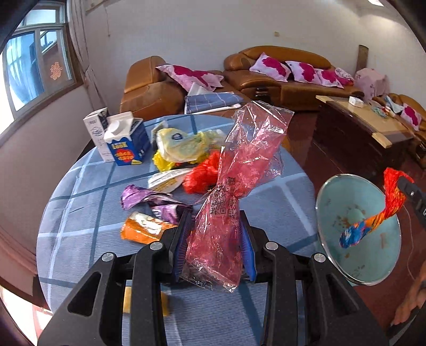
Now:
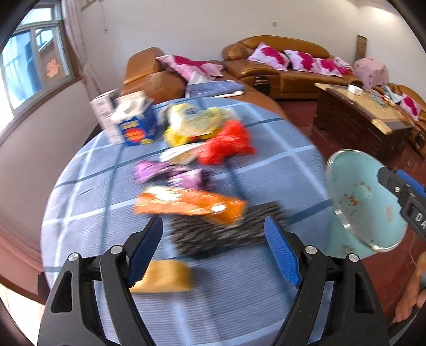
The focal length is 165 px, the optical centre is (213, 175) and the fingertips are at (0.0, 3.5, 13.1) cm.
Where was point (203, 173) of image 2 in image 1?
[179, 209]
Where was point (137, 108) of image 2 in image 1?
[127, 129]
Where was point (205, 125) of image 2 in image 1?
[192, 151]
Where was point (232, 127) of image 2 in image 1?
[215, 158]
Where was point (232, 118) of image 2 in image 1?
[220, 143]
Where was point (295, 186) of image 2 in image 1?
[279, 221]
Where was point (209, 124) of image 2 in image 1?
[196, 150]
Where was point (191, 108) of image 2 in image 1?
[177, 133]
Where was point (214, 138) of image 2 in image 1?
[199, 166]
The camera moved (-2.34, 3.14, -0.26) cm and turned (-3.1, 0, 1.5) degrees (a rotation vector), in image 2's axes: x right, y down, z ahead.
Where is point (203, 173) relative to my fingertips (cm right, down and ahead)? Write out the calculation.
In image 1: (179, 209)
Lens distortion: small
Without the rotation = (179, 209) rotated by (3.1, 0, -1.5) degrees = (180, 201)
Disparity in y = 201 − 173 = 28 px
Pixels from centre = 201 − 175 = 26 px
Depth = (focal length × move down − pixels from centre × move ahead) ÷ disparity = (165 × 3.14 − 26 × (-0.26)) ÷ 28 = (518.1 − (-6.76)) ÷ 28 = 524.86 ÷ 28 = 18.7 cm
Right of the camera = (x − centre x) × depth ÷ focal length = (203 − 213) × 18.7 ÷ 165 = -1.1 cm
Down from the camera = (y − centre y) × depth ÷ focal length = (173 − 175) × 18.7 ÷ 165 = -0.2 cm
Offset = (right, down, depth) − fingertips = (-1.1, -0.2, 18.7) − (0.0, 3.5, 13.1) = (-1.1, -3.7, 5.6) cm
If I closed now, would that point be between the fingertips? no
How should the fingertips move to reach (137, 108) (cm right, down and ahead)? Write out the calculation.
In image 1: (127, 129)
Lens distortion: too large to triangulate
Estimated depth ≈ 28.1 cm
Right of the camera ≈ -14.8 cm
Down from the camera ≈ -13.0 cm
Offset = (right, down, depth) − fingertips = (-14.8, -13.0, 28.1) − (0.0, 3.5, 13.1) = (-14.8, -16.5, 15.0) cm
If I closed now, would that point be between the fingertips? no
